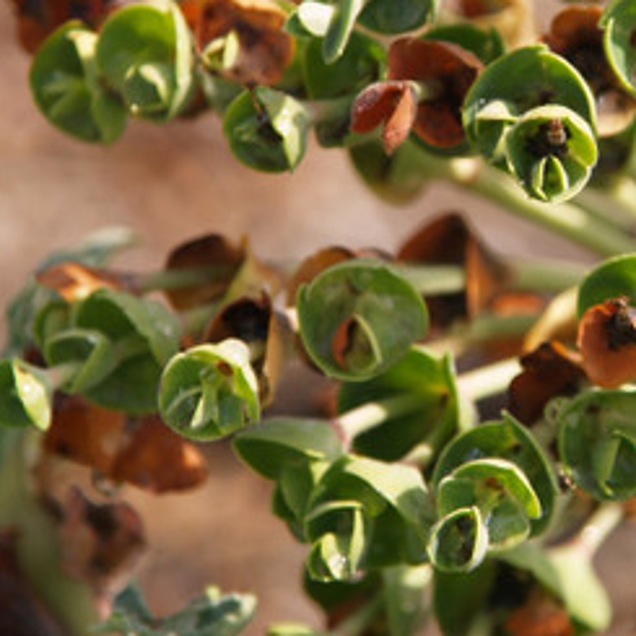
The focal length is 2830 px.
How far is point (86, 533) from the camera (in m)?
0.321
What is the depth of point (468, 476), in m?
0.265
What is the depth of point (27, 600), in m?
0.321
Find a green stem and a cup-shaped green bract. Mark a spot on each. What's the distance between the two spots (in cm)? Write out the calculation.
Green stem: pixel (63, 590), depth ≈ 32.2 cm
Cup-shaped green bract: pixel (523, 600), depth ≈ 29.8 cm
Offset in the image plane ≈ 5.2 cm
Depth offset = 32.2 - 29.8 = 2.4 cm
Total distance = √(offset in the image plane² + depth offset²) = √(5.2² + 2.4²) = 5.7 cm
